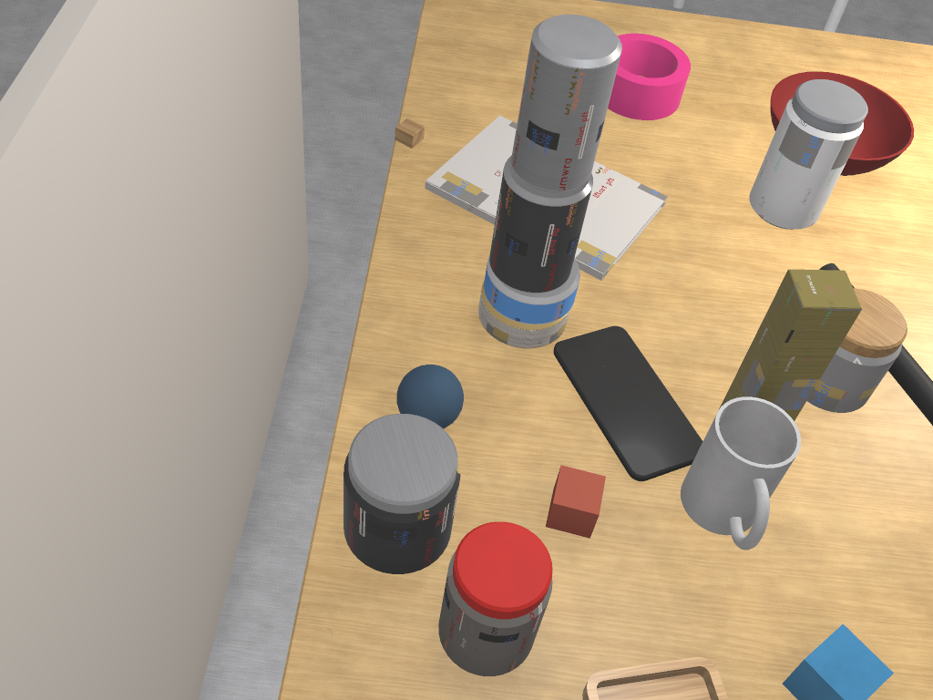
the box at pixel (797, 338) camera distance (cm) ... 74.3
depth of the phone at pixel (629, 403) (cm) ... 87.1
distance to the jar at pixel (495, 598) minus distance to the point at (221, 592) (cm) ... -72.6
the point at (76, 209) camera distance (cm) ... 67.9
